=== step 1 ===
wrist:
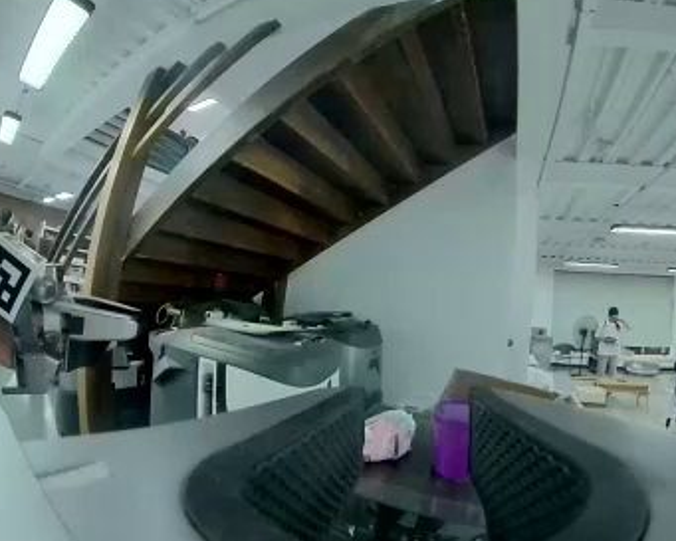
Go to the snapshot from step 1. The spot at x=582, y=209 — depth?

9.4 feet

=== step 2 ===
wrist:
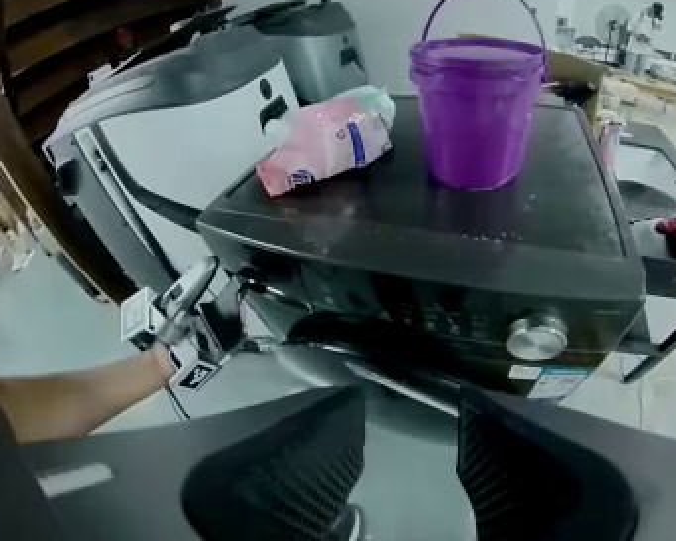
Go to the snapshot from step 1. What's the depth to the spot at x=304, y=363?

3.5 feet

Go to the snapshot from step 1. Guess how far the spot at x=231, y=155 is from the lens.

3.9 feet

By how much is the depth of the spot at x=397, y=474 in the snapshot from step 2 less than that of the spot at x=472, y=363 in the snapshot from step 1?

3.1 feet

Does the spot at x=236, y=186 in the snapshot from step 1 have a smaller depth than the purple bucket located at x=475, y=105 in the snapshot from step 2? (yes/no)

no

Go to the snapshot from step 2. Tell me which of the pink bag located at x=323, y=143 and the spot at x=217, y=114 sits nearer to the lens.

the pink bag located at x=323, y=143

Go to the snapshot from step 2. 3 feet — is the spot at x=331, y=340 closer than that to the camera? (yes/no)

yes

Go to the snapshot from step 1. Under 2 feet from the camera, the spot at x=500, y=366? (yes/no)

no

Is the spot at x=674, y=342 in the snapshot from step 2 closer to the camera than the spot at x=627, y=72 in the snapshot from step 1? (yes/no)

yes

